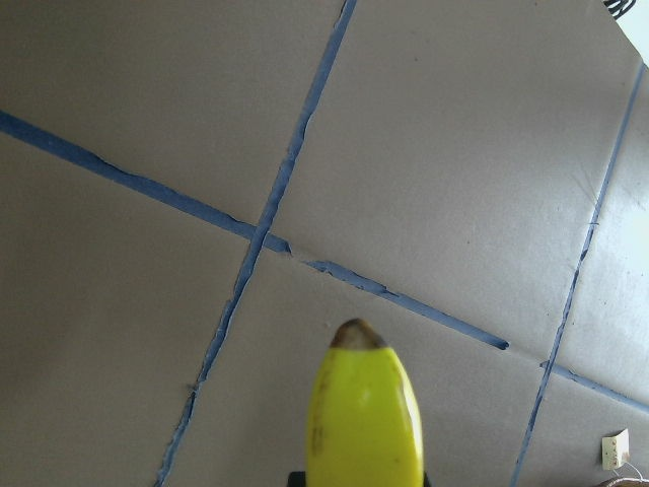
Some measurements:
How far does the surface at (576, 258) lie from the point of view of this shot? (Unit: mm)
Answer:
~547 mm.
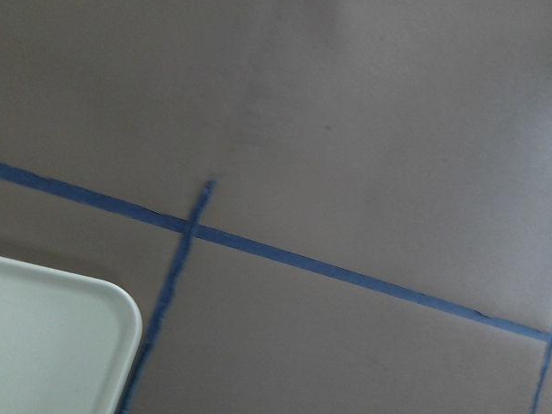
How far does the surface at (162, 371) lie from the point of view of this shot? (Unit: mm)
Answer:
~295 mm.
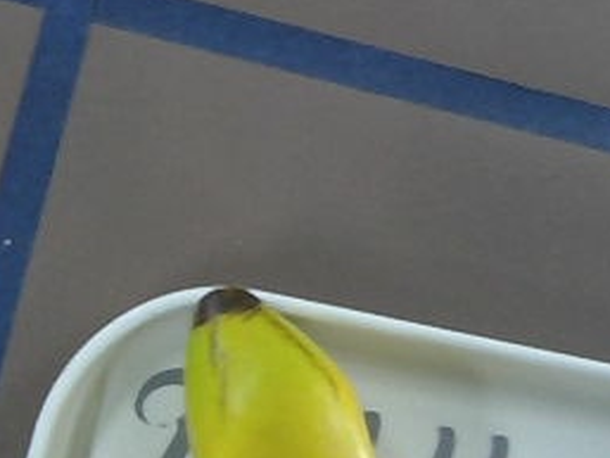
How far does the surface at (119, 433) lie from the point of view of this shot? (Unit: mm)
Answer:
~221 mm.
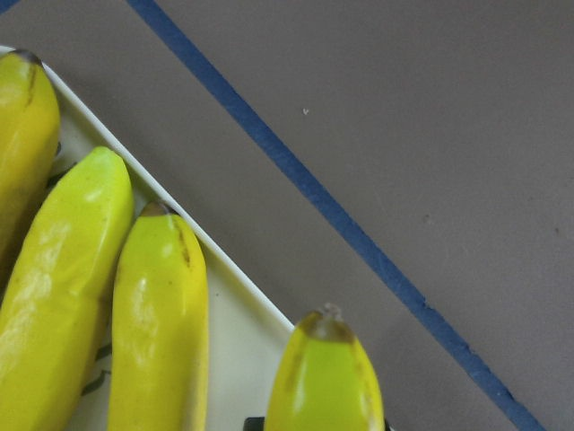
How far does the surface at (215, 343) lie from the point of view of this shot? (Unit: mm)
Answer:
~185 mm.
